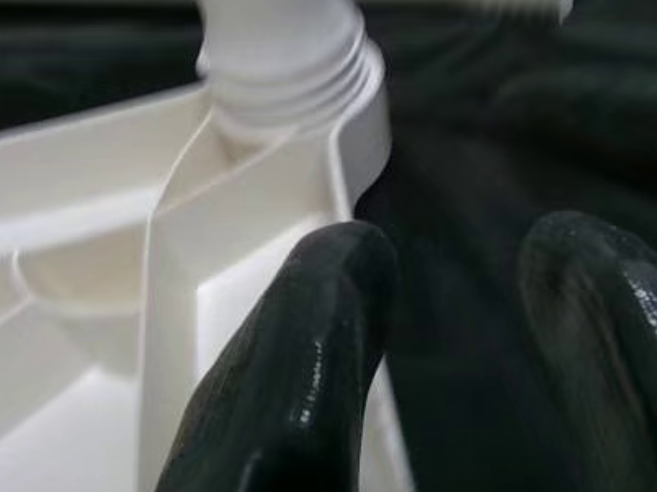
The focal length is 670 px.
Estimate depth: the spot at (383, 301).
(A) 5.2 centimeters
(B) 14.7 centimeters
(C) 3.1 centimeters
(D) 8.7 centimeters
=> (D)
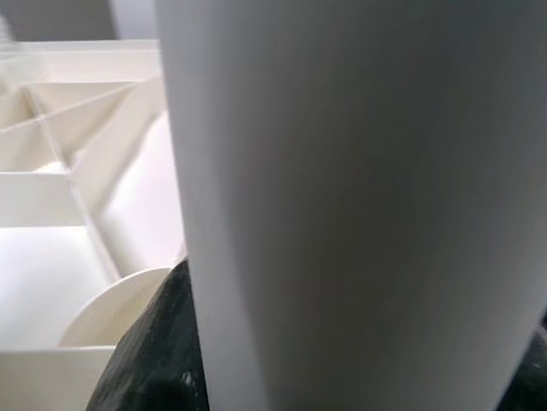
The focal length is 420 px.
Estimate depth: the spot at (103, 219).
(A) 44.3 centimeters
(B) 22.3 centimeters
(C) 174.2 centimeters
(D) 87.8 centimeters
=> (B)
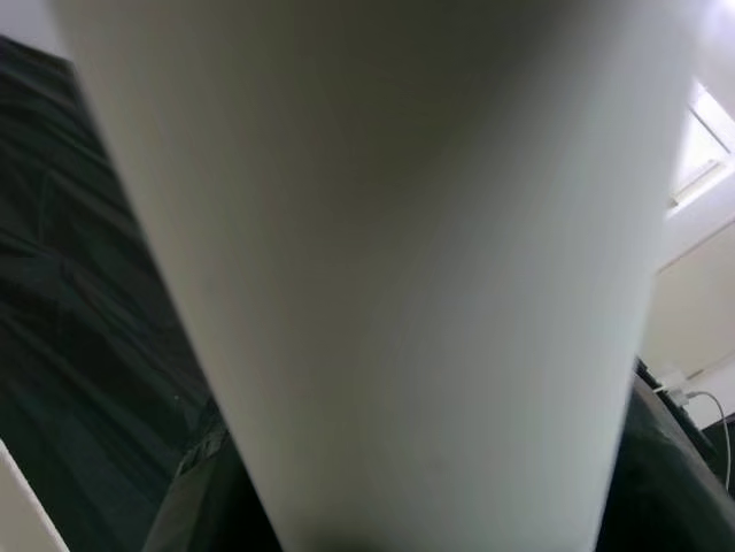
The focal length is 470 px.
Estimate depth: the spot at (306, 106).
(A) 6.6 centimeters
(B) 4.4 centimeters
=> (B)
